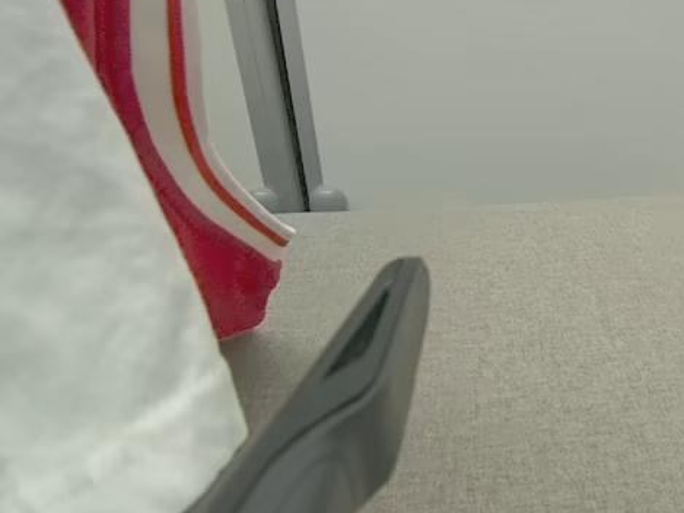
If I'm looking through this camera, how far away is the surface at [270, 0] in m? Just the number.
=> 0.769
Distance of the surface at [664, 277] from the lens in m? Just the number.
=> 0.369
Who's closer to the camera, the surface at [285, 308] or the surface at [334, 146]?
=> surface at [285, 308]
